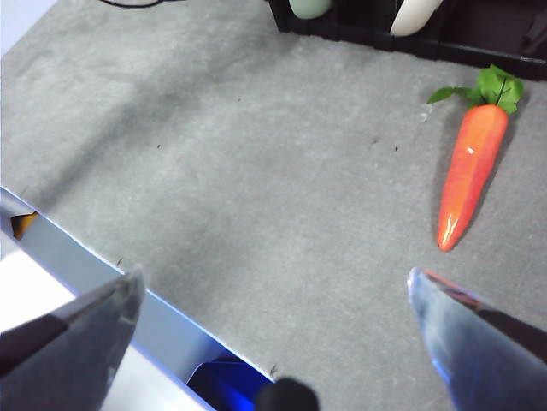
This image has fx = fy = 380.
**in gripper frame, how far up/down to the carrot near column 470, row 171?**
2.3 cm down.

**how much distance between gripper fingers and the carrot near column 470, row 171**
26.9 cm.

